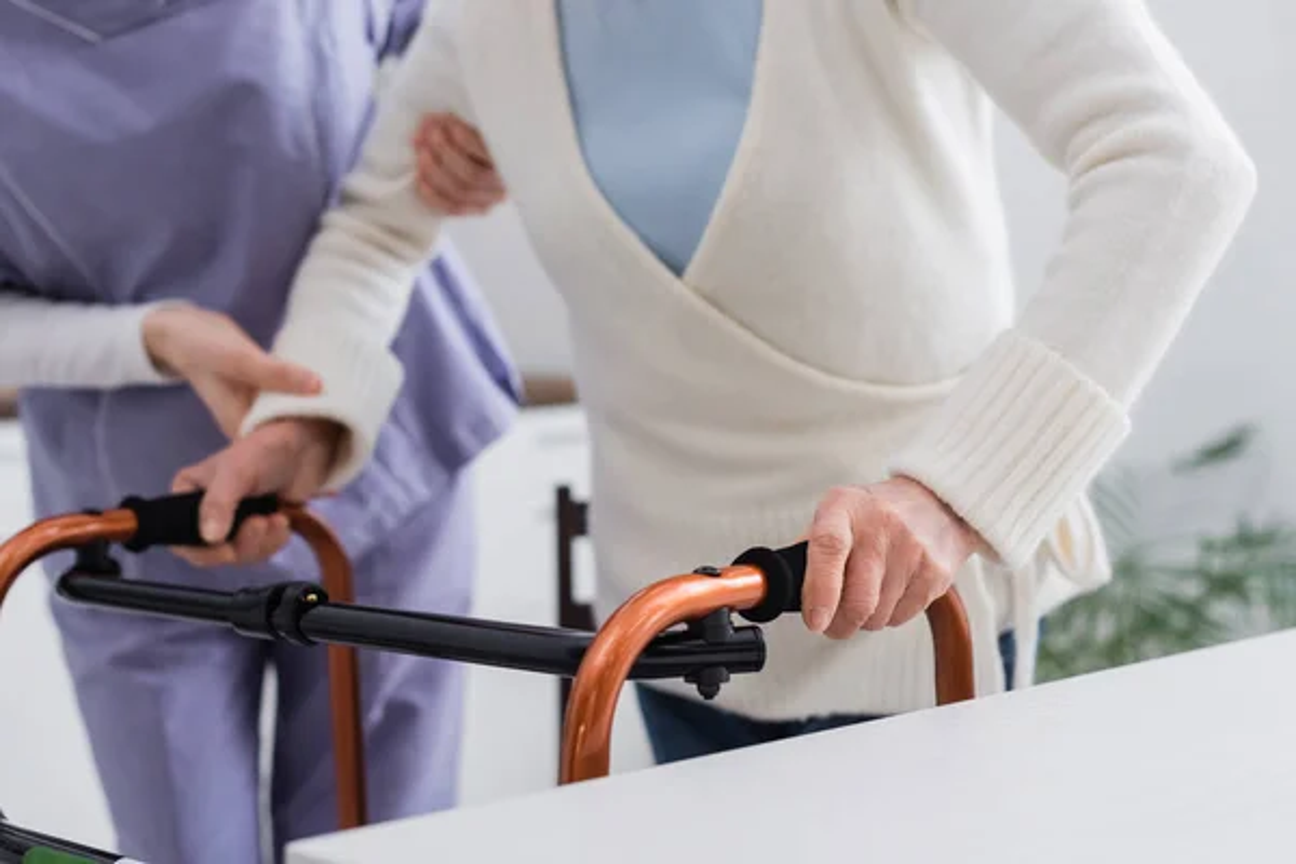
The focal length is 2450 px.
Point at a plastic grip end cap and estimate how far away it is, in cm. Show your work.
Pixel: (774, 584)
Edges: (770, 549), (776, 616)
Apparent size = √((776 − 770)² + (616 − 549)²) = 67 px
Physical size ≈ 3.6 cm
Distance = focal length × physical size ÷ apparent size = 2450 × 3.6 ÷ 67 = 131.6 cm
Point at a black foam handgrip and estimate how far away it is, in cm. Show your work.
Pixel: (182, 519)
Edges: (124, 543), (277, 506)
Apparent size = √((277 − 124)² + (543 − 506)²) = 157 px
Physical size ≈ 11.0 cm
Distance = focal length × physical size ÷ apparent size = 2450 × 11.0 ÷ 157 = 171.7 cm
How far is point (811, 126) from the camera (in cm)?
156.6
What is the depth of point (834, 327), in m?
1.61
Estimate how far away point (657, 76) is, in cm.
164.8
